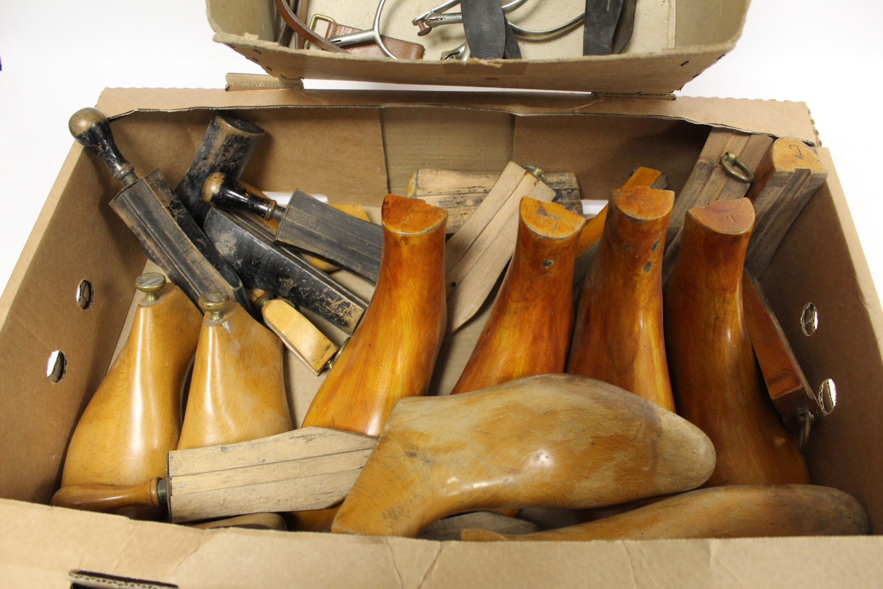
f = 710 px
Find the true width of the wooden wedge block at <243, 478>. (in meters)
0.045 m
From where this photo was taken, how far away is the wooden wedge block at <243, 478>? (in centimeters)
45.7 cm
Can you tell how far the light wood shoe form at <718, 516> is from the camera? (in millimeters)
399 mm
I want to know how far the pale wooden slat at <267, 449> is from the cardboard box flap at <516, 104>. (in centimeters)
31.3 cm
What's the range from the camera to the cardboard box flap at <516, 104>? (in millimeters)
548 mm
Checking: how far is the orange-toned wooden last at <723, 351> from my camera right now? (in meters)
0.477 m
